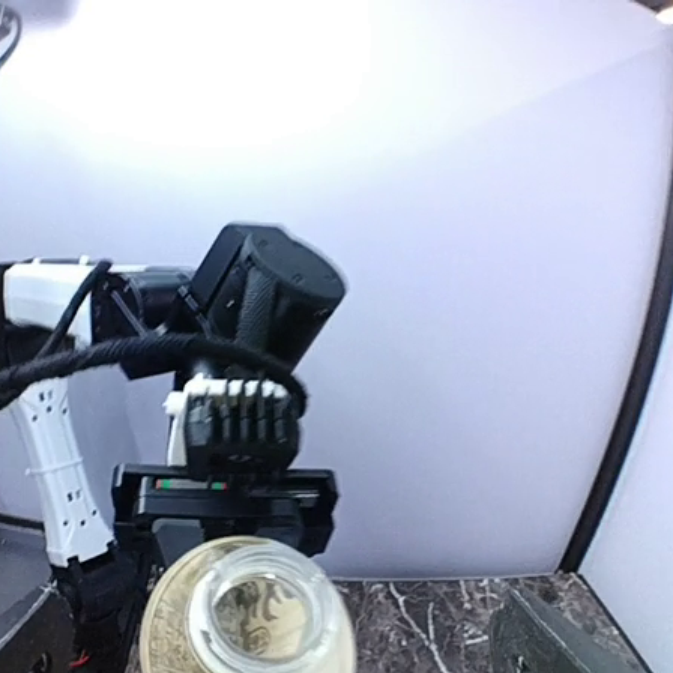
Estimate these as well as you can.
[request] How far do I shift left or right to line up with the yellowish bottle at (247, 639)? Tell me briefly.
[reply] About 0.4 inches left.
[request] tcp to the yellowish bottle at (247, 639) along the approach axis, how far
Tell me briefly.
[reply] Estimated 0.6 inches.
[request] up or down, tool frame, gripper line to the yellowish bottle at (247, 639), how far
Answer in a sentence.
[reply] Nudge it 1.2 inches down.
